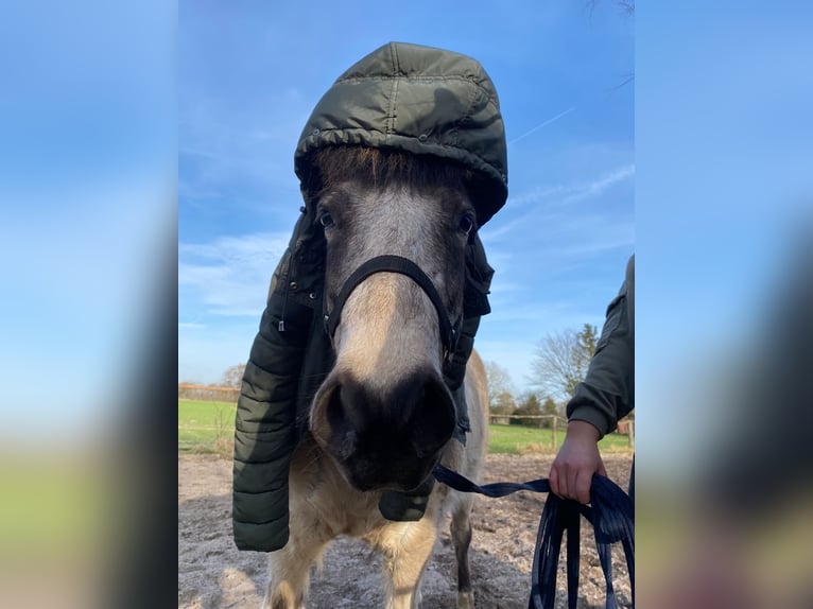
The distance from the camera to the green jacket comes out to 100.6 centimeters.
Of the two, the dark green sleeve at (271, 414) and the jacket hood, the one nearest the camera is the jacket hood.
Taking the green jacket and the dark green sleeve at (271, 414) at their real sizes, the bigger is the green jacket.
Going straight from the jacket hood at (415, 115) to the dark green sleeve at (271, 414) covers 57.0 centimeters.
